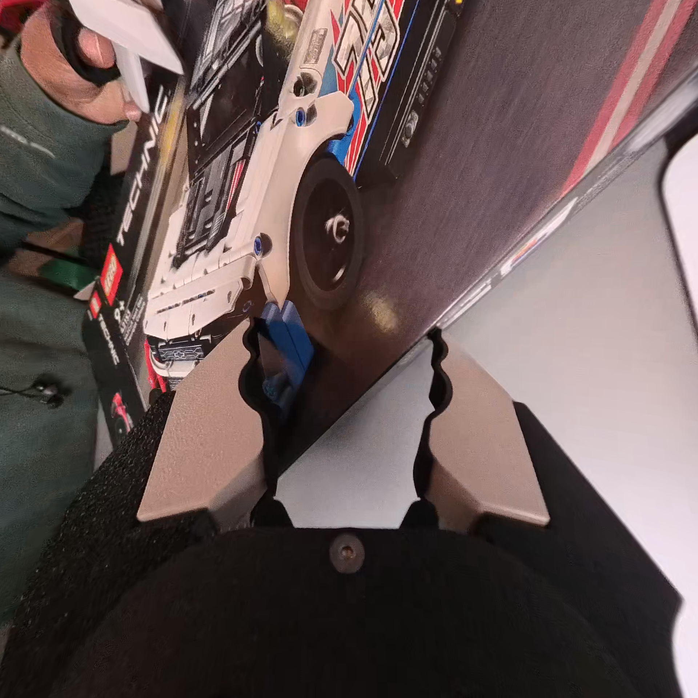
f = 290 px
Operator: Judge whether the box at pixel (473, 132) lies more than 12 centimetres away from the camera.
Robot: no
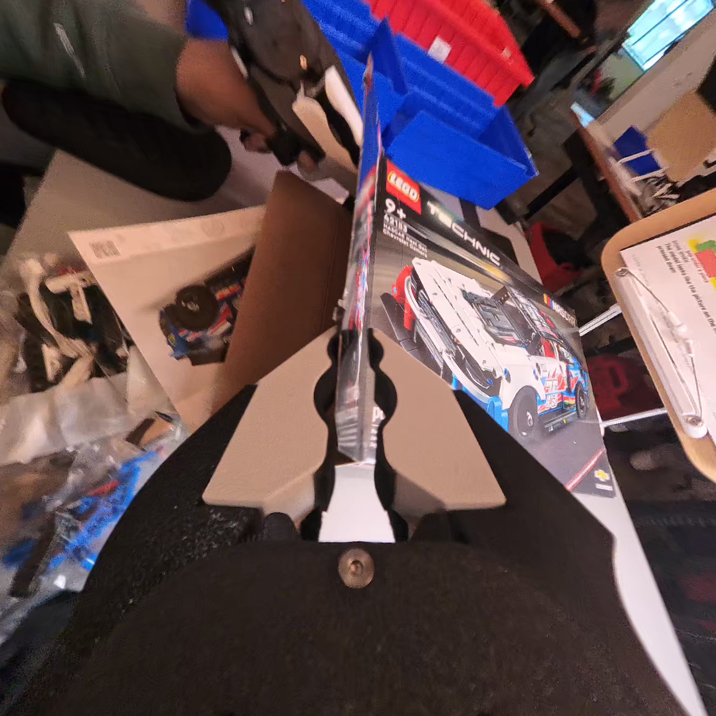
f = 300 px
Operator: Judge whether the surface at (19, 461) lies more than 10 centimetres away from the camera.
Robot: yes
